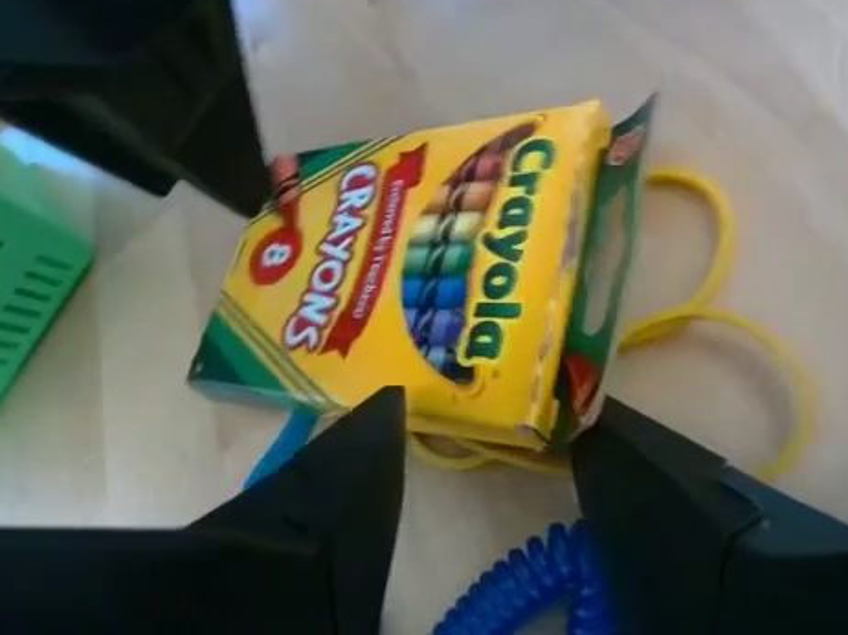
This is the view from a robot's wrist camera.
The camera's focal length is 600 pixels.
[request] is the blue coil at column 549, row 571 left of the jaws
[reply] No
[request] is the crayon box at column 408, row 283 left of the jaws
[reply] Yes
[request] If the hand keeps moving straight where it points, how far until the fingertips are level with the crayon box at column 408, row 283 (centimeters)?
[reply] The remaining forward travel before the fingers are even with the crayon box at column 408, row 283 is 2.0 cm.
